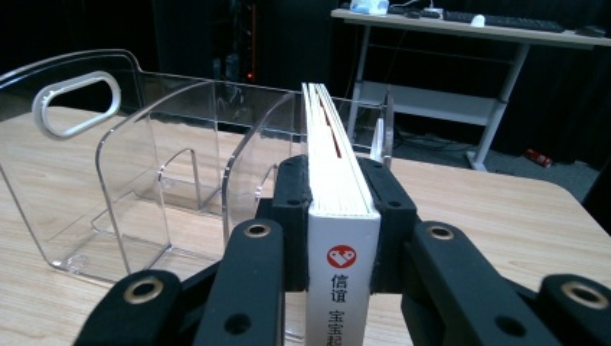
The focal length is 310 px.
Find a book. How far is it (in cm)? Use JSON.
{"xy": [327, 153], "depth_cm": 10.6}
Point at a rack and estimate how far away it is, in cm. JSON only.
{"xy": [108, 165], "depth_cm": 18.6}
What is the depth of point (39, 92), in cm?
21.5
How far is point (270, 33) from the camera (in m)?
1.636
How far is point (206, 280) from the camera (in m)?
0.068
